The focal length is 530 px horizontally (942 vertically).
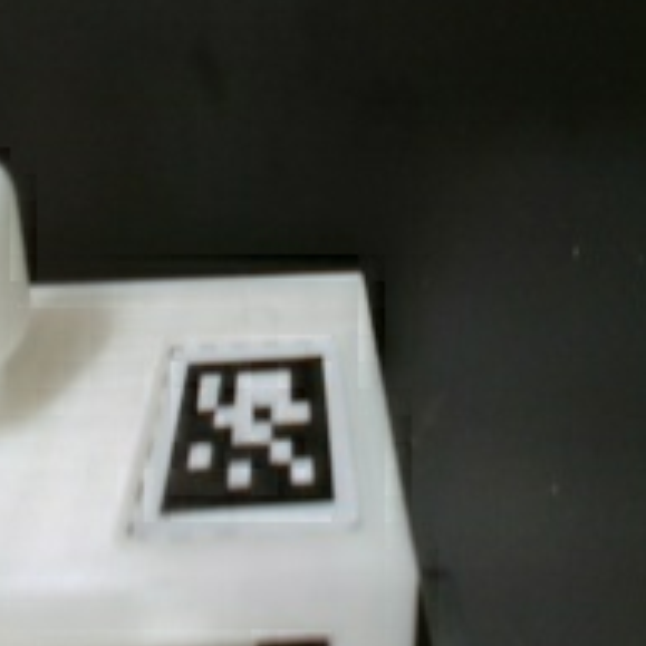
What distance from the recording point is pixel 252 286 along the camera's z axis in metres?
0.10

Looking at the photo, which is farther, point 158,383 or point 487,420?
point 487,420

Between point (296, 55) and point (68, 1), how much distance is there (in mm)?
39

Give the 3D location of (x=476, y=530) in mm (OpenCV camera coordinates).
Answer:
(32, 24, 111)

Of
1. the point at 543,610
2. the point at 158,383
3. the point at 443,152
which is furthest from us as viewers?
the point at 543,610

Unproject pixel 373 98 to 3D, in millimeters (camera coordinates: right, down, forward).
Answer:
(9, -22, 93)

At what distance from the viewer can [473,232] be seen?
0.321 feet

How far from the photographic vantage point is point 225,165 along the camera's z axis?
0.10 m

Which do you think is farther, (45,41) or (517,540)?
(517,540)

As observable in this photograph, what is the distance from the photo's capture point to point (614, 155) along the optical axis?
95mm

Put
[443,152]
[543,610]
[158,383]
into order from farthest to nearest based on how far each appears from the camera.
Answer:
1. [543,610]
2. [443,152]
3. [158,383]

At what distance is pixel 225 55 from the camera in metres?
0.09

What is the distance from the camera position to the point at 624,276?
10.0cm

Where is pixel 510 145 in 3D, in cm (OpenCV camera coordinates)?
(3.3, -1.8, 9.4)

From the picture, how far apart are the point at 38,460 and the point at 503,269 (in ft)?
0.26

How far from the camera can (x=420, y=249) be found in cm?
9.8

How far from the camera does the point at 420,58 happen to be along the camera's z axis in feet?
0.30

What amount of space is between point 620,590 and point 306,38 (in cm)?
9.2

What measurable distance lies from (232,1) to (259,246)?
0.96 inches

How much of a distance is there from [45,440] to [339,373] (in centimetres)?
3.9

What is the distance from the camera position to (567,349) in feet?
0.34

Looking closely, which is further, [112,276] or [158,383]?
[112,276]
